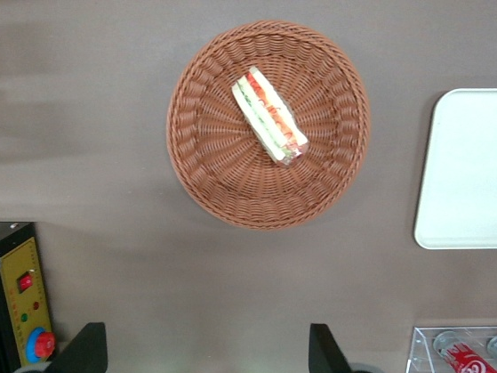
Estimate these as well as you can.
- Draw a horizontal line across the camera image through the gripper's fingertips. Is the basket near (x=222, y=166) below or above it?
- above
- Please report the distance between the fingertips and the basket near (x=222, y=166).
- approx. 41cm
